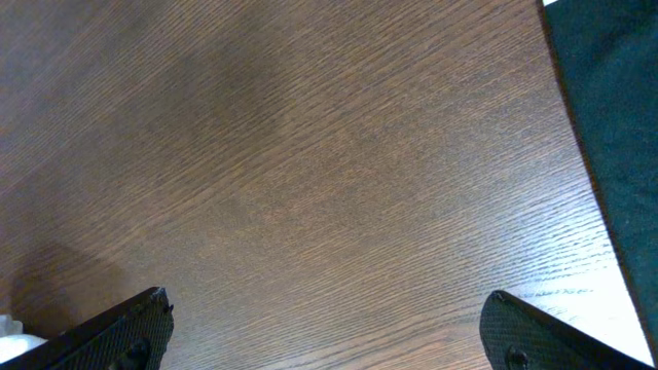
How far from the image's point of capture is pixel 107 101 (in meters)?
0.264

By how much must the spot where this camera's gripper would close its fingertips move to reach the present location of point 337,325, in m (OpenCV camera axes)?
(0.009, 0.075, 0.163)

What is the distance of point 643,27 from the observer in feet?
0.599

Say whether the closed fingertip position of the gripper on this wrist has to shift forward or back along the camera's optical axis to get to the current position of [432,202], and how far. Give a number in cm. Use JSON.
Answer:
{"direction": "forward", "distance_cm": 13.2}

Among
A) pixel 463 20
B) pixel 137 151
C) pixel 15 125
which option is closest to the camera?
pixel 463 20

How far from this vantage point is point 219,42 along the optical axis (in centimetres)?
23.7

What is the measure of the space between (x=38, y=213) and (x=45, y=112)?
0.093 m

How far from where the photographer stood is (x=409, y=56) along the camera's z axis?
8.40 inches

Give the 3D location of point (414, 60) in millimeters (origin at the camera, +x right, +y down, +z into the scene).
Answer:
(57, -79, 213)

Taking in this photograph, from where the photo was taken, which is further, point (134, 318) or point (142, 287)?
point (142, 287)

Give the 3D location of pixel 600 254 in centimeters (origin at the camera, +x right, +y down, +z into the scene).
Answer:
(17.5, 4.5, 21.0)

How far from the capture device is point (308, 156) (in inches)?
9.40

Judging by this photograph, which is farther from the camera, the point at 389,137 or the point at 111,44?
the point at 111,44

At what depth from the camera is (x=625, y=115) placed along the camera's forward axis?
19.2cm

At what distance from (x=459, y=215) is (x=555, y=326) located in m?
0.160

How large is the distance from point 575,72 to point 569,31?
0.024 m

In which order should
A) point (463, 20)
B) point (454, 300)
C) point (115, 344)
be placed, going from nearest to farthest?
1. point (115, 344)
2. point (463, 20)
3. point (454, 300)

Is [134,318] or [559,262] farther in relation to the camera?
[559,262]

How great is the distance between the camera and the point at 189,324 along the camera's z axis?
11.30 inches

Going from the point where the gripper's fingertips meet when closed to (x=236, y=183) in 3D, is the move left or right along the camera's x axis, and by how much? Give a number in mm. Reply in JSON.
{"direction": "left", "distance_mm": 67}

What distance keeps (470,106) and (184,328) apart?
288 mm

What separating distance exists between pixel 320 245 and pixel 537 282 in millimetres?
150

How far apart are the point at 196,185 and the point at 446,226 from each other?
0.189 m

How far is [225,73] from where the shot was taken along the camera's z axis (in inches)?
9.45

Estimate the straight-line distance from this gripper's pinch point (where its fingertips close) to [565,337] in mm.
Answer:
56

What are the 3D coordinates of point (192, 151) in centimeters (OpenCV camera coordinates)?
(-10.3, -2.5, 25.7)

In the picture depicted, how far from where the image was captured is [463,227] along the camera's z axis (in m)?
0.225
